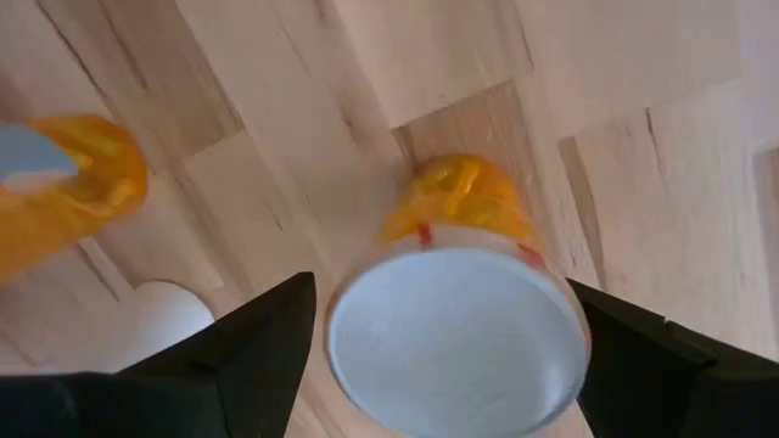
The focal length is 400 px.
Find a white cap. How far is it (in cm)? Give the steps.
Position in the image: (347, 329)
Endpoints: (337, 303), (580, 384)
Size in pixels = √((580 - 337)² + (384 - 303)²) = 256 px
Real size ≈ 4.4 cm
Distance = focal length · real size / size in pixels = 400 · 4.4 / 256 = 6.9 cm
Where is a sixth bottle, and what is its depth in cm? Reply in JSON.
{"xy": [457, 329], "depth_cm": 6.5}
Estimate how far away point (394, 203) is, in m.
0.130
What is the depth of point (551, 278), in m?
0.062
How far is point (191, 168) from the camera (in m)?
0.138
